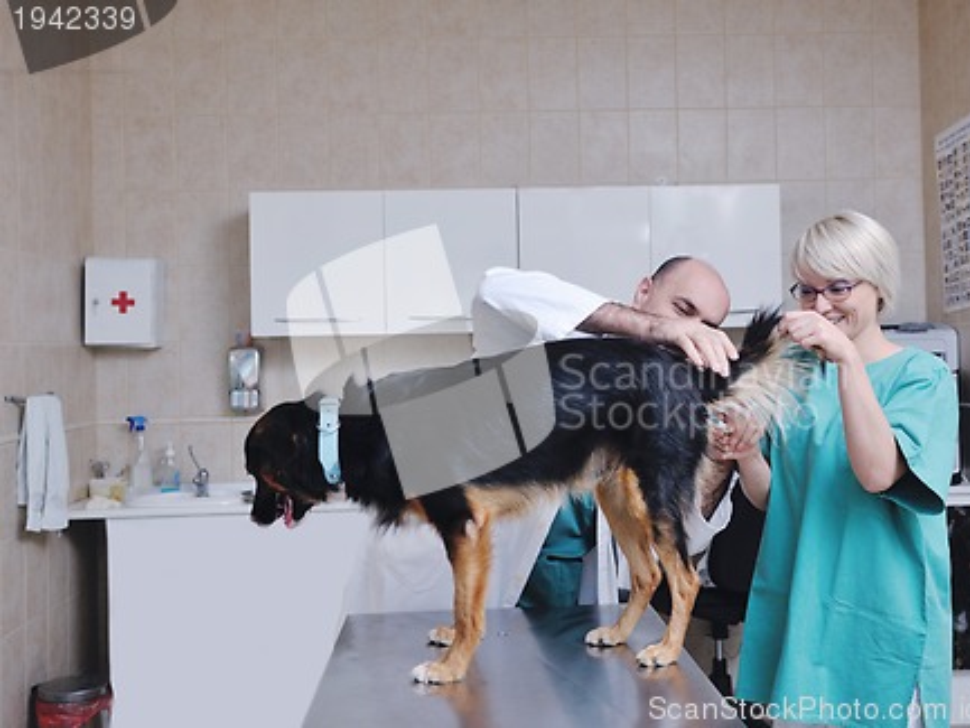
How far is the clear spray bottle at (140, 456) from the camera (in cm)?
396.8
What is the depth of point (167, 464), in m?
4.016
